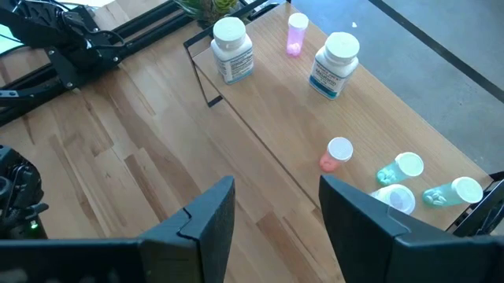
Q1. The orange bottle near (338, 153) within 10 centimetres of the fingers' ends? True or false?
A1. False.

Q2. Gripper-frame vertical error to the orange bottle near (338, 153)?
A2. Down by 5.2 centimetres.

